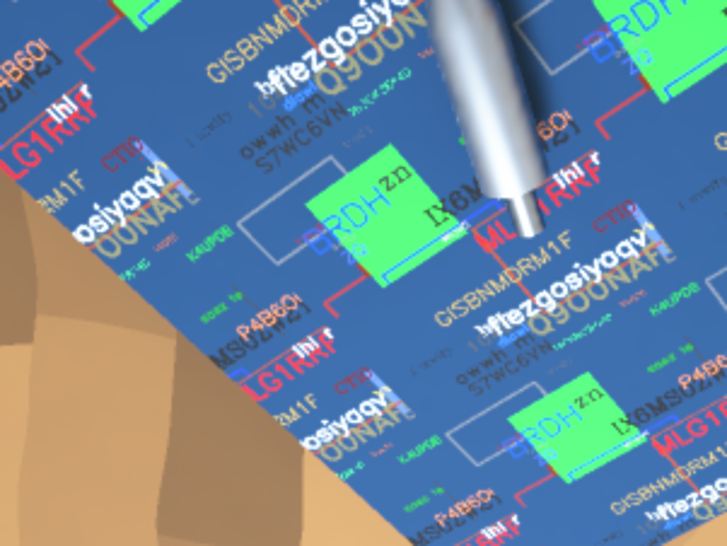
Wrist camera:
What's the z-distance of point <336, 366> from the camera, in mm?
246 mm
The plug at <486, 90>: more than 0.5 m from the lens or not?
No
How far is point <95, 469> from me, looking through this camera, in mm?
278 mm
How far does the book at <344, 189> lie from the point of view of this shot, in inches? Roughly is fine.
9 in
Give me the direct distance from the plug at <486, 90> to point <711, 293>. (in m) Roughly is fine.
0.06 m
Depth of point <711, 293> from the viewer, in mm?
231 mm
